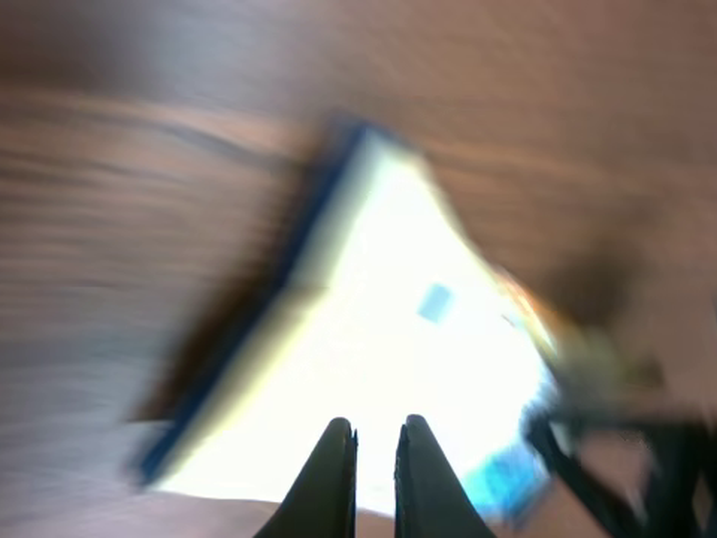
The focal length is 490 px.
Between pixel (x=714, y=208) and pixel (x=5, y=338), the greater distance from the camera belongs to pixel (x=714, y=208).
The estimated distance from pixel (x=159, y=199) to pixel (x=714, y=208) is 0.317m.
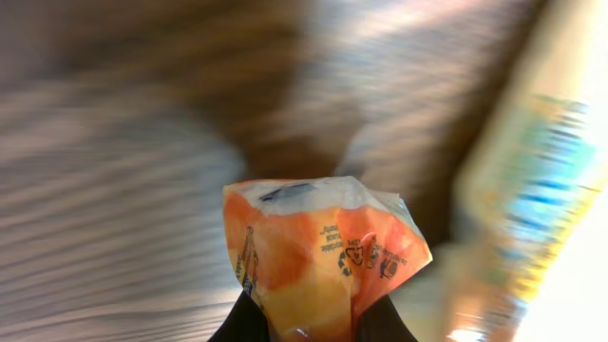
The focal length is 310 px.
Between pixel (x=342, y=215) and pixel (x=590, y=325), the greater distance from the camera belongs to pixel (x=590, y=325).
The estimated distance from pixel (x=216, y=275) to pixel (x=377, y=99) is 0.095m.
